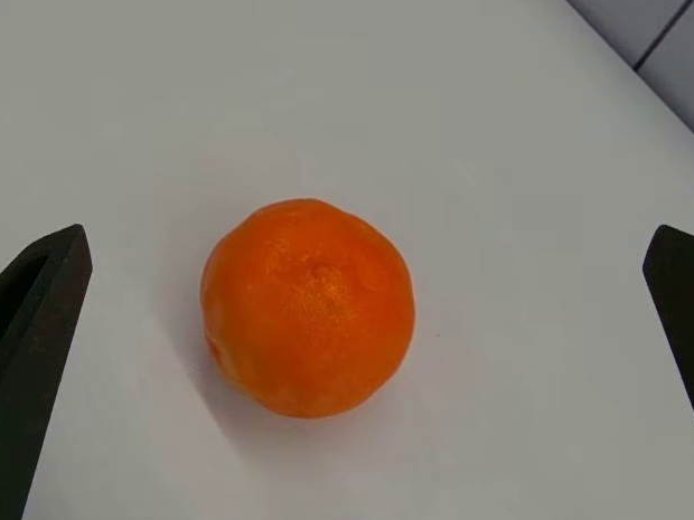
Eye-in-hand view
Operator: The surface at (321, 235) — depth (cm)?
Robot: 24.6cm
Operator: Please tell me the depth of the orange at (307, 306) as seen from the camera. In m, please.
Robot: 0.235m
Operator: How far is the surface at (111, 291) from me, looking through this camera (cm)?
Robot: 29.4cm
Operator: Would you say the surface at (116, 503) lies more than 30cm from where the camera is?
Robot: No
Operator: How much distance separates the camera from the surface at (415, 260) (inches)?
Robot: 13.3in
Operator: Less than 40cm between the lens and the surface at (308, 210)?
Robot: Yes
